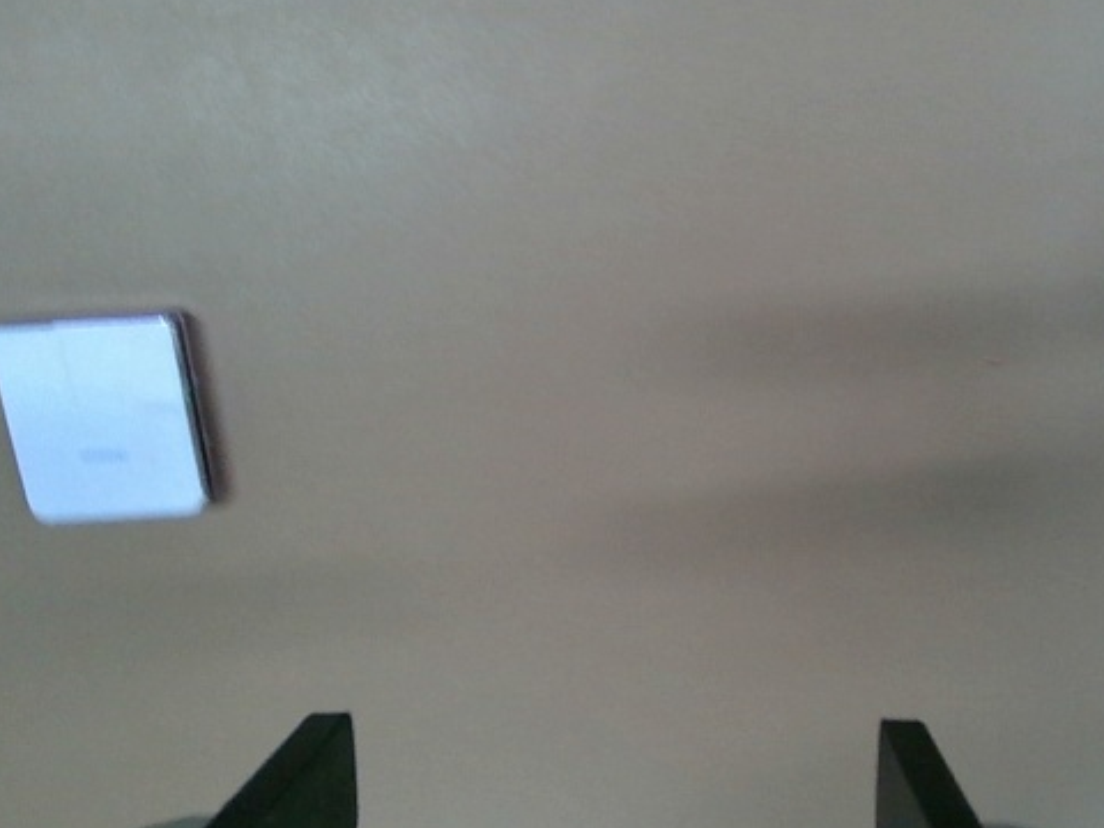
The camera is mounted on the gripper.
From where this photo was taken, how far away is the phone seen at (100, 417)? 14.9 in
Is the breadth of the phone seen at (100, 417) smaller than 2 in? No
